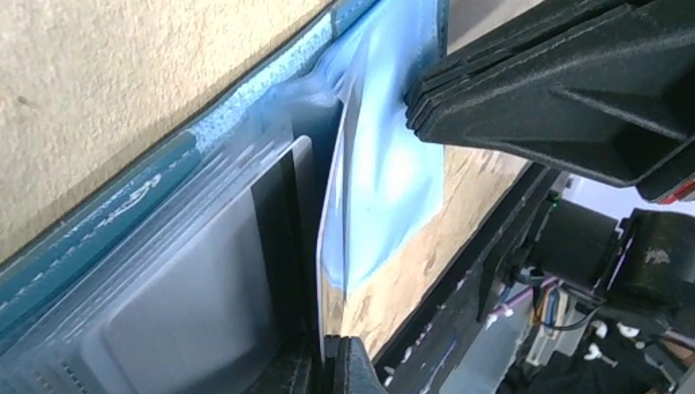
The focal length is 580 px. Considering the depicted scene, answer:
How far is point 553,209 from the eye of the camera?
467 millimetres

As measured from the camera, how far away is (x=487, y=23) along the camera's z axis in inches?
8.72

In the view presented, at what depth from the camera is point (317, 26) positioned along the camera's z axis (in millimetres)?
125

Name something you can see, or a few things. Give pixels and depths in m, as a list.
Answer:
- pale sleeve leaf (385,151): 0.170 m

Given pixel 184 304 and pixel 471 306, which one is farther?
pixel 471 306

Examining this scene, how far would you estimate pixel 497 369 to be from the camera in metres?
0.799

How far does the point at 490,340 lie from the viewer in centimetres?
58.4

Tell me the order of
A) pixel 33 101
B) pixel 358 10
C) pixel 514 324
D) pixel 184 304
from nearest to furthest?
pixel 33 101 < pixel 184 304 < pixel 358 10 < pixel 514 324

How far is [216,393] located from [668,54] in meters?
0.143

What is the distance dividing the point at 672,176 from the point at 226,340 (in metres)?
0.143

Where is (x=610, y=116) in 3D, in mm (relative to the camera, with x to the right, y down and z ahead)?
(78, -23, 173)

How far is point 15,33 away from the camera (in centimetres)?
7.2

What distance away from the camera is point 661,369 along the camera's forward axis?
134.5 cm

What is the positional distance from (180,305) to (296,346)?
0.028m

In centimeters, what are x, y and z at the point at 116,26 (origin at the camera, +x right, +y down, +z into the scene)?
(-3.3, -2.4, 8.5)

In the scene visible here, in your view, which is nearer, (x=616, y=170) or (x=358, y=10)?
(x=358, y=10)

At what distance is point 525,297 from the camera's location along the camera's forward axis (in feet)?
1.911

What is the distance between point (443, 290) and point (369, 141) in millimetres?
218
